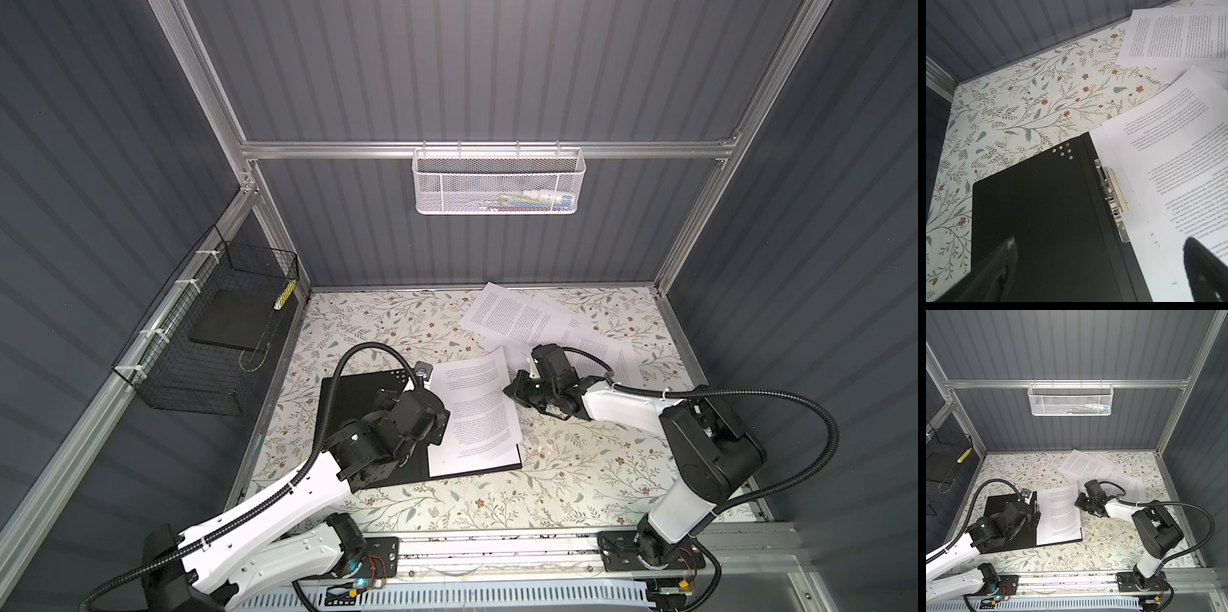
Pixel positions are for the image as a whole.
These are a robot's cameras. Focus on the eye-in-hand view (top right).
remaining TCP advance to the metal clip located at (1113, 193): 16.5 cm
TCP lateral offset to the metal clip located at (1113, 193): 2.5 cm right
